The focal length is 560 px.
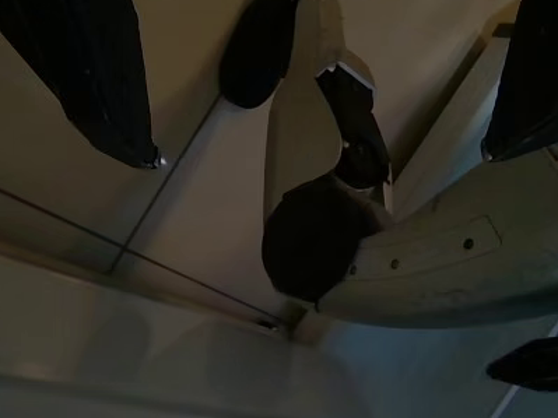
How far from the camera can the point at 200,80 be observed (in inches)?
23.73

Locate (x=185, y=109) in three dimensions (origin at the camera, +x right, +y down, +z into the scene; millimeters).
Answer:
(-100, -107, 605)

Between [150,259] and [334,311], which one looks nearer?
[334,311]

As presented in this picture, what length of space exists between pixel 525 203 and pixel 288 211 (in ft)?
0.46

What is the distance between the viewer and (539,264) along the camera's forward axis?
0.24m

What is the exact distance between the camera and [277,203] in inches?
14.01

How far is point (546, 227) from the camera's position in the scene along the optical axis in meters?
0.23

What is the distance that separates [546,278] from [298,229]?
5.52 inches

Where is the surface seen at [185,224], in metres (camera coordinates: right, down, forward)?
(-0.110, 0.019, 0.655)

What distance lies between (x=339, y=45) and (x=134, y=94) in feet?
1.21

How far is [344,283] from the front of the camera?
30.6 cm

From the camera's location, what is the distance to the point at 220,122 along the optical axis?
2.038 ft

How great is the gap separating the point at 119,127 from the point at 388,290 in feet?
0.71

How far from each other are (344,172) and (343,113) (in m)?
0.05

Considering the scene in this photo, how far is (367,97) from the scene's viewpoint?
0.43 m

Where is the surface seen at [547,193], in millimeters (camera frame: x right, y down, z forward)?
(112, -6, 233)

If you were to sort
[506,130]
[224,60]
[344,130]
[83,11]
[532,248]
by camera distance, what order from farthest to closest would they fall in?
[224,60] → [344,130] → [532,248] → [506,130] → [83,11]

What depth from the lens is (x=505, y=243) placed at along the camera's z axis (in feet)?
0.79

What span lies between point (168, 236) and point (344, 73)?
12.76 inches

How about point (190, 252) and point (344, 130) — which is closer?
point (344, 130)

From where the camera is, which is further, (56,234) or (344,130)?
(56,234)

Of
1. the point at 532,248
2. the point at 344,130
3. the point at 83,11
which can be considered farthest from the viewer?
the point at 344,130

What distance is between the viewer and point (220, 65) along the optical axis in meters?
0.60
